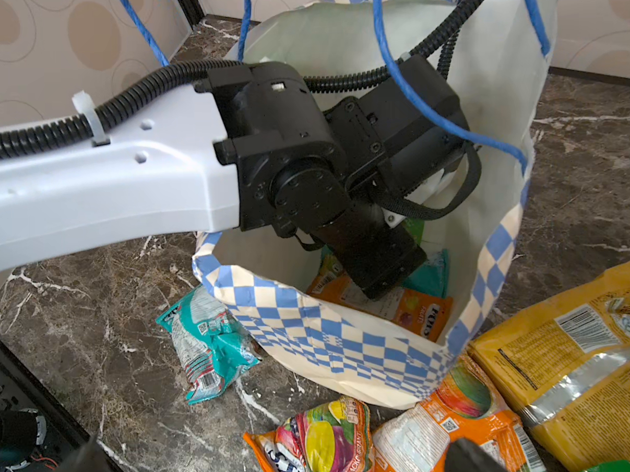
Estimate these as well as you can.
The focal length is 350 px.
Query: If I tell you to grab whichever is farther right in the image, which do you take, the teal packet located at 213,345 or the yellow-orange packet located at 614,386? Answer in JSON.
Result: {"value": "the yellow-orange packet"}
Query: If I nudge the teal packet located at 213,345 horizontally to decrease its separation from the gripper, does it move left or right? Answer in JSON.
Result: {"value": "right"}
Query: Does the yellow-orange packet located at 614,386 lie within pixel columns width / 2 to width? Answer in JSON.
Result: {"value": "yes"}
